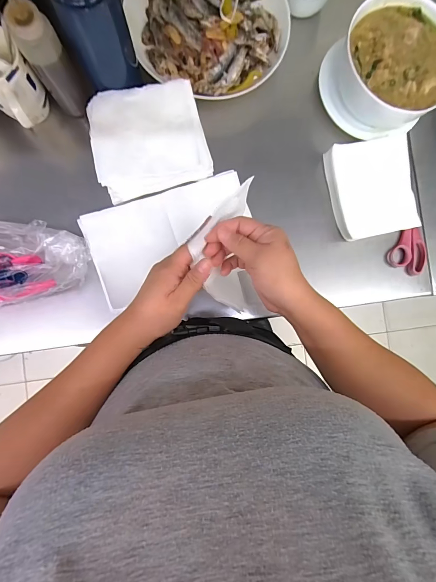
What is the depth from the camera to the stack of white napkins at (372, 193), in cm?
50.3
